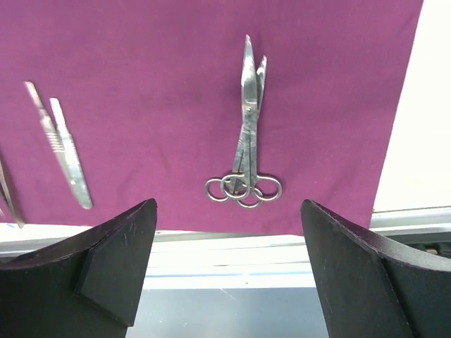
How far laterally do the gripper fingers have to travel to be aligned with the scissors located at 238,184?
right: 0.008 meters
what's the side-to-side gap from the fingers to the cloth located at 143,74
left: 0.063 meters
Estimate the camera's range to the cloth located at 143,74.
around 0.201 meters
How far does the hand need to go straight ahead to be even with the scissors located at 238,184?
around 0.068 meters
